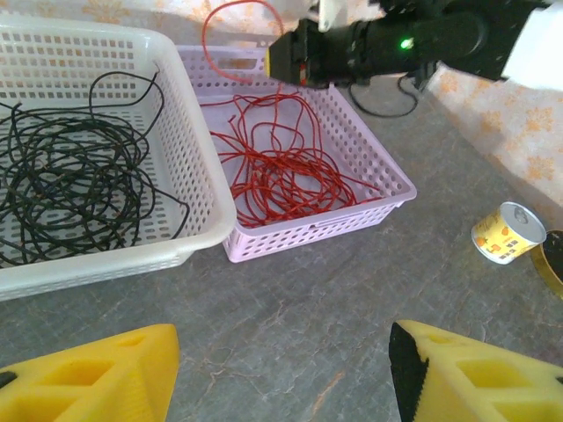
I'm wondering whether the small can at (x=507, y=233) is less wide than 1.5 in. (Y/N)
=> N
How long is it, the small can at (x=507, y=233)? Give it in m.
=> 0.097 m
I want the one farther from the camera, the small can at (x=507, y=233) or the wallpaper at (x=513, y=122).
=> the wallpaper
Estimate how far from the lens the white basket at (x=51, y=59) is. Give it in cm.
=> 43.4 cm
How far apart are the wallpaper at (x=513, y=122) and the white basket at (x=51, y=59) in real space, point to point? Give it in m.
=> 0.822 m
